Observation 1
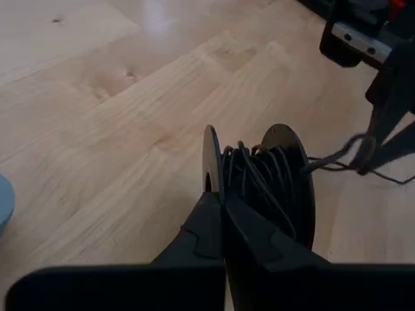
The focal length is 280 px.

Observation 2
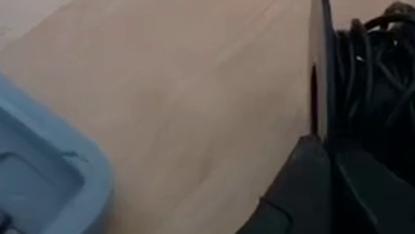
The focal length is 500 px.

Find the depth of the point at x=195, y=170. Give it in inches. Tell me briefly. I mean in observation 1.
Somewhere near 7.0 inches.

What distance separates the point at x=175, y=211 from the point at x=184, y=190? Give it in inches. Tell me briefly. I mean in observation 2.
Roughly 0.3 inches in a straight line.

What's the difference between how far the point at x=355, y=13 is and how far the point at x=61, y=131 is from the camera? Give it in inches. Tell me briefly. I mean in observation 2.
That's about 1.8 inches.

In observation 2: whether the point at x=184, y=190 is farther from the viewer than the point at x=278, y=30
No

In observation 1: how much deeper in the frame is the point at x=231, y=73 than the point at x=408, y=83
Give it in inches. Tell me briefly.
3.5 inches more distance.

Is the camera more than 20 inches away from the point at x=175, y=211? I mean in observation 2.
No

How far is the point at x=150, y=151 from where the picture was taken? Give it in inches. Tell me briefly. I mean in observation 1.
6.8 inches or so.

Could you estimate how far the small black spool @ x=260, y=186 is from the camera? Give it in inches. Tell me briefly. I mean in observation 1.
Maybe 5.0 inches.

